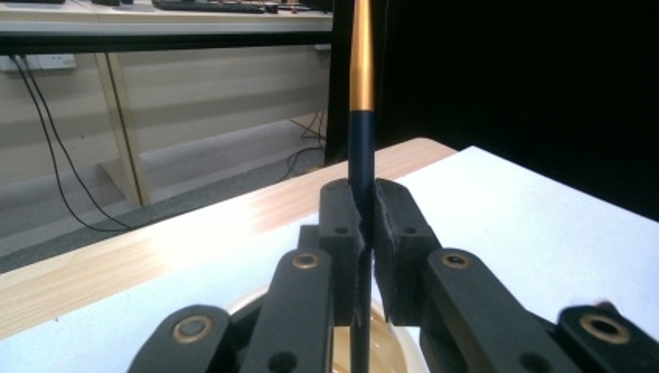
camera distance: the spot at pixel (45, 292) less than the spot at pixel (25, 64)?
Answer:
yes
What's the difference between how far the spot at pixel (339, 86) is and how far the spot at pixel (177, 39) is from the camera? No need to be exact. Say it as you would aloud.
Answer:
four hundred seventy millimetres
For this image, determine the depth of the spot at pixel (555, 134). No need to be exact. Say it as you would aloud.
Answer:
eight hundred sixty-three millimetres
